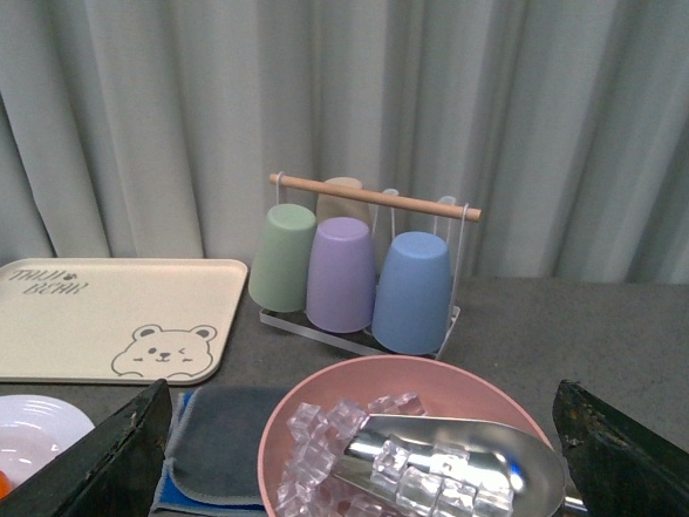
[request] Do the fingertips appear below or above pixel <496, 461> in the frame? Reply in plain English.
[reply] The fingertips appear above pixel <496, 461> in the frame.
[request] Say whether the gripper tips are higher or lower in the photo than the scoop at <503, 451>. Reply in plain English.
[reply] The gripper tips are higher in the photo.
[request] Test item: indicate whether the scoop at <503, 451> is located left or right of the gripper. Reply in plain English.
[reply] The scoop at <503, 451> lies to the gripper's right.
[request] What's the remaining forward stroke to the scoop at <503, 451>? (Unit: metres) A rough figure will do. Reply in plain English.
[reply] Along the gripper's pointing direction, the scoop at <503, 451> lies ahead of the fingertips by 0.14m.
